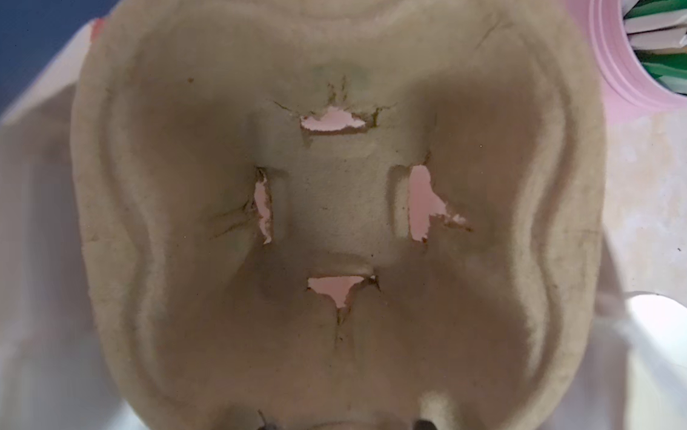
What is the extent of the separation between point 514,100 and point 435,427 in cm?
7.0

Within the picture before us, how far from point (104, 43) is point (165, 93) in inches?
0.55

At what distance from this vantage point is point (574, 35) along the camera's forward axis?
0.078 m

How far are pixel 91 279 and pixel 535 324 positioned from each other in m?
0.095

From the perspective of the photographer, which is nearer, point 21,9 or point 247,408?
point 247,408

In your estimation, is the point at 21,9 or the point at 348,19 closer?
the point at 348,19

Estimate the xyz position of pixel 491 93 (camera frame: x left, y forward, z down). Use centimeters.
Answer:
(-3.4, 9.5, -2.6)

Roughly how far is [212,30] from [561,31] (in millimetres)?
67

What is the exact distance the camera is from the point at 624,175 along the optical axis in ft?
1.355

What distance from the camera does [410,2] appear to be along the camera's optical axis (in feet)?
0.256

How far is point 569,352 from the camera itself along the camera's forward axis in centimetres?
8.7

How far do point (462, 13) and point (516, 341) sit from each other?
0.067m

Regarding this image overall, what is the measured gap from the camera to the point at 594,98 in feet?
0.262

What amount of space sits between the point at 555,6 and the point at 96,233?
0.324 ft

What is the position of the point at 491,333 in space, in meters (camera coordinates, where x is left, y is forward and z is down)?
(-0.036, 0.101, 0.027)

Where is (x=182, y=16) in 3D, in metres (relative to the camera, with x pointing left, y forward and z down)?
(0.031, 0.078, -0.035)

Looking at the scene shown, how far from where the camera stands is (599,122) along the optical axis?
8.1 centimetres

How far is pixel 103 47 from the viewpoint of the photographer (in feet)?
0.253

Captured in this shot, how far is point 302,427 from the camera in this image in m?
0.091

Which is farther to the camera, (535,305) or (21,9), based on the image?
(21,9)

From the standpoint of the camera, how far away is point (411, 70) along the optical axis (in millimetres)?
98
